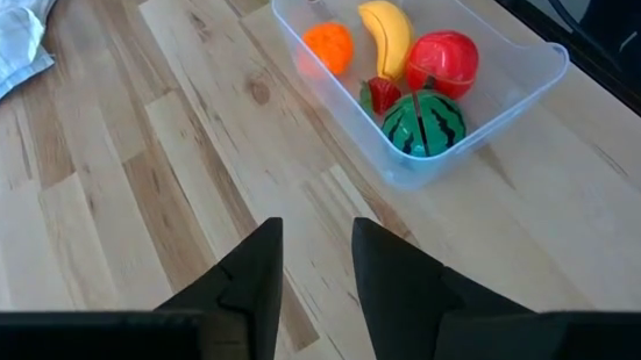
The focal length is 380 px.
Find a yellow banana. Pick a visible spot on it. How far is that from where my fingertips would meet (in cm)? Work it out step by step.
Where the fingertips would meet: pixel (325, 238), depth ~ 11.0 cm
Yellow banana: pixel (386, 22), depth ~ 33.4 cm
Ahead = object depth - fingertip depth = 33.4 - 11.0 = 22.4 cm
Right of the fingertips ~ 7.5 cm
Down from the fingertips ~ -15.2 cm
Straight-line distance = sqrt(ahead**2 + right**2 + down**2) = sqrt(22.4**2 + 7.5**2 + (-15.2)**2) = 28.1 cm
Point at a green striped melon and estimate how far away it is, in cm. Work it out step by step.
Location: (422, 134)
Edge pixels: (393, 144), (454, 103)
Apparent size = sqrt((454 - 393)**2 + (144 - 103)**2) = 73 px
Actual size ~ 5.4 cm
Distance = focal length * actual size / apparent size = 380 * 5.4 / 73 = 28.1 cm
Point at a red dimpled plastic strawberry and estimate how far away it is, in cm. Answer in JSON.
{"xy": [382, 93], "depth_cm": 32.6}
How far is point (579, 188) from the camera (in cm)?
29.3
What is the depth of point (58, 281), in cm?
32.6
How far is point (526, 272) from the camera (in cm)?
27.6
